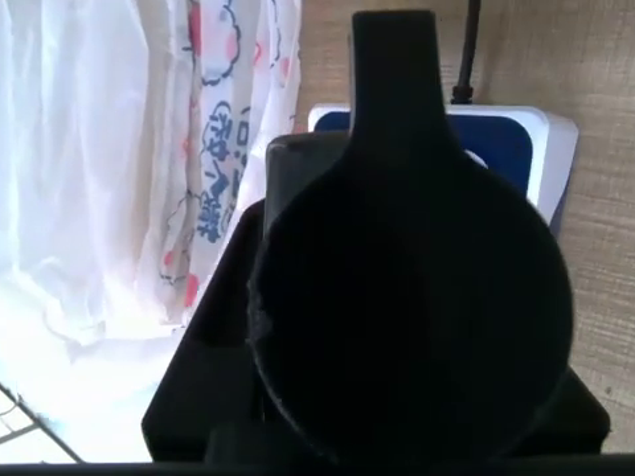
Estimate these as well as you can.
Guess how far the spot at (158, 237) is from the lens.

Depth: 0.355 m.

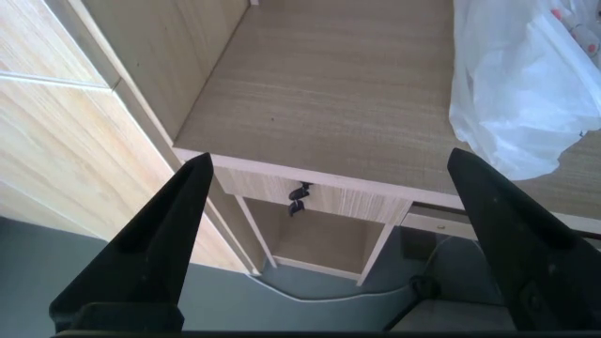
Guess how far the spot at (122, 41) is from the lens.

Depth: 0.278 m.

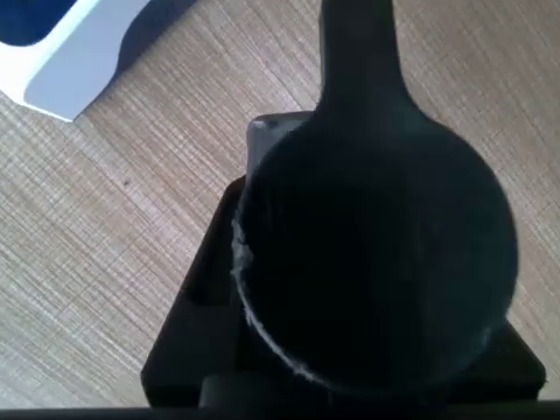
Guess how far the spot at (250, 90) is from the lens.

Depth: 0.179 m.

